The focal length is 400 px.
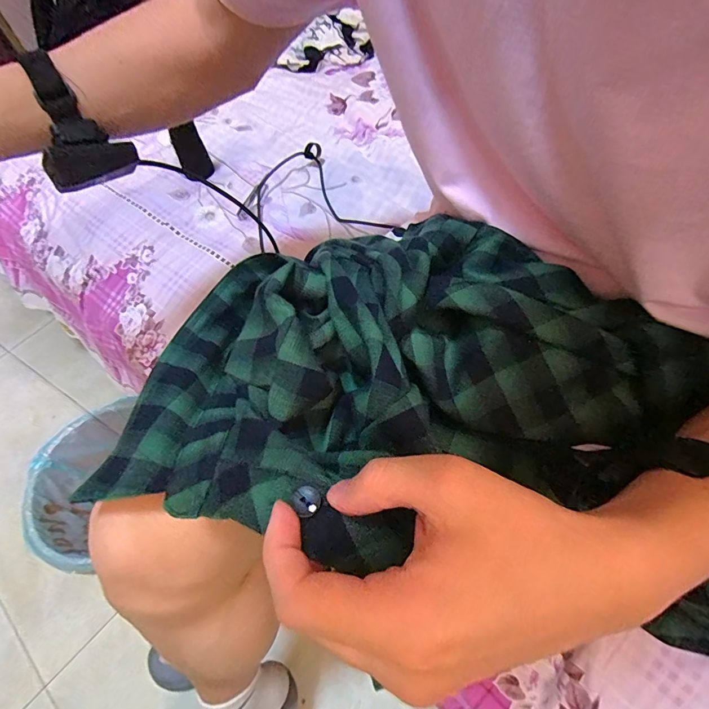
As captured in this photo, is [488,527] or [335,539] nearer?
[488,527]

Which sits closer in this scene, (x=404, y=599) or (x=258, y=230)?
(x=404, y=599)

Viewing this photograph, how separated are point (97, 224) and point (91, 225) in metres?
0.02

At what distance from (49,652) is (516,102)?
110.8 cm

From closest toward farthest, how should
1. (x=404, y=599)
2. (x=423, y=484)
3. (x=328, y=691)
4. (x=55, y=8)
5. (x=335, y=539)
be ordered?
(x=404, y=599) → (x=423, y=484) → (x=335, y=539) → (x=328, y=691) → (x=55, y=8)

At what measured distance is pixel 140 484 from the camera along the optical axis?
231mm

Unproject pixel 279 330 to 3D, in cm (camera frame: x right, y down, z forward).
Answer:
(-4.6, -1.5, 24.8)

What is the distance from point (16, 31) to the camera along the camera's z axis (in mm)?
1547

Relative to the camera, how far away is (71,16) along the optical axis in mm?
1551

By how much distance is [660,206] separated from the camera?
7.80 inches

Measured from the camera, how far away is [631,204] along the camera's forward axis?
208 mm

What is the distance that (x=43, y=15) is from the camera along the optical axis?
1583mm

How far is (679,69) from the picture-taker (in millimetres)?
160

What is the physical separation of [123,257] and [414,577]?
68.4 centimetres

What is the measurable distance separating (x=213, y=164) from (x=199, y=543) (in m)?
0.70

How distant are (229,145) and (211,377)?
644 millimetres

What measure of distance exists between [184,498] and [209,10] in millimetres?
377

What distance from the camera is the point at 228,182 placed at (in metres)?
0.72

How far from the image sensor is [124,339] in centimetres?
59.9

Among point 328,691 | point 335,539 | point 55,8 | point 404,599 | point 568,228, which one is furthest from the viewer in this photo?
point 55,8

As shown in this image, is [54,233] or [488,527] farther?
[54,233]

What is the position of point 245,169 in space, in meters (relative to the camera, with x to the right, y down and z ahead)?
(-0.196, -0.333, 0.725)

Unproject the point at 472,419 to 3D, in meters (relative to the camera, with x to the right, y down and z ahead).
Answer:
(0.088, 0.049, 0.302)
